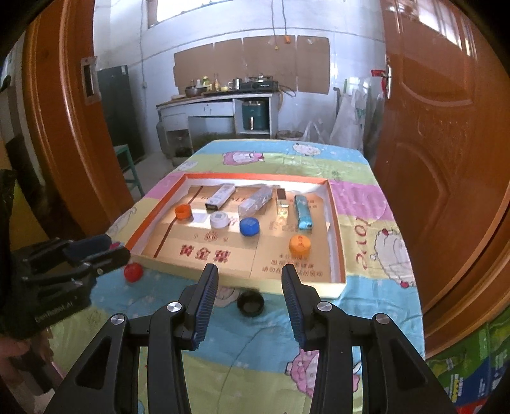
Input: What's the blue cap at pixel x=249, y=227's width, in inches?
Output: Width-wise, the blue cap at pixel x=249, y=227 comes in at 1.2 in.
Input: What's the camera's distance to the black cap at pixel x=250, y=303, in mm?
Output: The depth of the black cap at pixel x=250, y=303 is 203 mm.
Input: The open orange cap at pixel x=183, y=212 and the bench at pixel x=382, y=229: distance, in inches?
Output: The open orange cap at pixel x=183, y=212 and the bench at pixel x=382, y=229 are 13.6 in apart.
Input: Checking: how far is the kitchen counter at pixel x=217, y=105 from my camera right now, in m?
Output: The camera sees the kitchen counter at pixel x=217, y=105 at a depth of 1.524 m.
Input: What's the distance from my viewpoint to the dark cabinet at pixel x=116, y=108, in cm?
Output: The dark cabinet at pixel x=116, y=108 has a depth from the camera of 181.8 cm.
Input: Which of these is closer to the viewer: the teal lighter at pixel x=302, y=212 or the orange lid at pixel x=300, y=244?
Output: Of the teal lighter at pixel x=302, y=212 and the orange lid at pixel x=300, y=244, the lower depth value goes to the orange lid.
